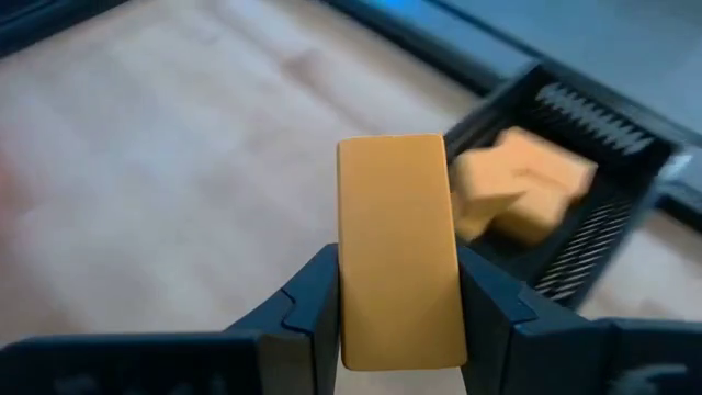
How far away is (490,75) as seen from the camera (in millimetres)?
304

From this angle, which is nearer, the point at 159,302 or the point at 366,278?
the point at 366,278

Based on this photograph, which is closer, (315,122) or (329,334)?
(329,334)

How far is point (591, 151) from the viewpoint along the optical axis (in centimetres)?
26.7

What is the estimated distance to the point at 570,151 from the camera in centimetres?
27.7

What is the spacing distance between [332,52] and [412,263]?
0.298m

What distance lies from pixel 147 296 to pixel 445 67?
292 mm

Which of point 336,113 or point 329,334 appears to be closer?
point 329,334

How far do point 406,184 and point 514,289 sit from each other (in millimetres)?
35

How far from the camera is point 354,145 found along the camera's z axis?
96mm

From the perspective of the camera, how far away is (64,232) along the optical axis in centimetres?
24.2

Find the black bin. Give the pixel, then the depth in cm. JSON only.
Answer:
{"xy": [598, 221], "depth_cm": 24.8}

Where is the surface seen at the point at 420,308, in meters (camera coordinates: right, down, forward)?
(0.014, 0.025, 0.082)

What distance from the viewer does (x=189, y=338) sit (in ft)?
0.119

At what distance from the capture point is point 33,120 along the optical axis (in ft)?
0.950

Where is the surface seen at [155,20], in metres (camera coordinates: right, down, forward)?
(-0.205, -0.180, 0.355)

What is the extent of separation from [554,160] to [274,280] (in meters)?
0.202

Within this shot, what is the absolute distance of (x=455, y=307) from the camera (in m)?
0.083
